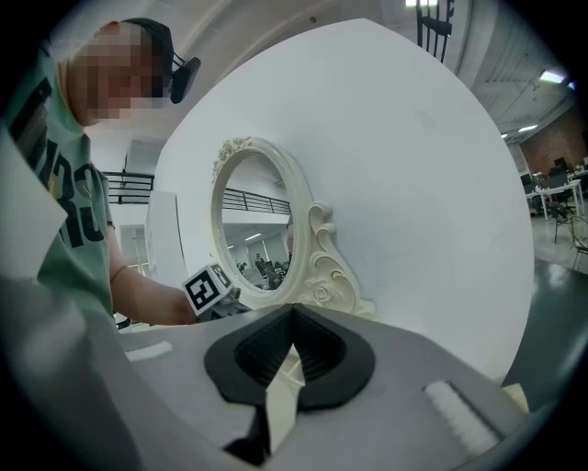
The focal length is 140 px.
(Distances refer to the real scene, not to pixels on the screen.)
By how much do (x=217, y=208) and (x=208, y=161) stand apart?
0.34m

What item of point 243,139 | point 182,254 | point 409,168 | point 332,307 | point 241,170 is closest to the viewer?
point 409,168

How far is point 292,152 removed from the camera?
40.4cm

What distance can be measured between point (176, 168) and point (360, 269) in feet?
5.94

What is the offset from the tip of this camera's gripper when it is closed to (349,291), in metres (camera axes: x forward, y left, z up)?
(0.211, -0.143, -0.085)

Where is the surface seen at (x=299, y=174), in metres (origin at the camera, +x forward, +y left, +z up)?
(0.385, -0.013, 0.176)

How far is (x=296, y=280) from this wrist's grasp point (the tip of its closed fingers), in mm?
292

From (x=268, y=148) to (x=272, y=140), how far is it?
64 mm

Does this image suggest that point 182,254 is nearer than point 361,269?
No

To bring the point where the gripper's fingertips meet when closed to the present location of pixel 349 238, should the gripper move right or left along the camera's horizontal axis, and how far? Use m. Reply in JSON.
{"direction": "right", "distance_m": 0.151}

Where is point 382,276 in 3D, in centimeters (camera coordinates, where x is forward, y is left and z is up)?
(31.1, -22.3, -10.5)

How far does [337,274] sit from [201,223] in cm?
82.5

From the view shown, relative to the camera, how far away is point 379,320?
31.2 centimetres

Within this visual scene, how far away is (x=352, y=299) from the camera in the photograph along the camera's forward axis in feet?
1.03

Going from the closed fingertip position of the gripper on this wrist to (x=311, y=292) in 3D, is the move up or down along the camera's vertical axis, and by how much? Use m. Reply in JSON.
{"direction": "down", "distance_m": 0.108}

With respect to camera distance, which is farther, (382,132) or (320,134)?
(320,134)

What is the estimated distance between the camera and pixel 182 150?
3.440 ft

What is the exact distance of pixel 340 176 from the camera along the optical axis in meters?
0.34

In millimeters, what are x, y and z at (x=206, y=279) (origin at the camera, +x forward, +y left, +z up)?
(207, 149, -75)

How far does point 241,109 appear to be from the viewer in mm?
518

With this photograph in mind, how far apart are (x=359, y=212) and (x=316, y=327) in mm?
316

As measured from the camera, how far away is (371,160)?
0.976 ft

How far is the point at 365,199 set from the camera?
31.9cm

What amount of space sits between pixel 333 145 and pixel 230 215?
0.54 meters

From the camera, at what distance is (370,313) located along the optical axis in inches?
11.73

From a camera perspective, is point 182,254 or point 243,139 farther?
point 182,254

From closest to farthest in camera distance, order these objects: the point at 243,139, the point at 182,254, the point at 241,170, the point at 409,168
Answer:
the point at 409,168
the point at 243,139
the point at 241,170
the point at 182,254
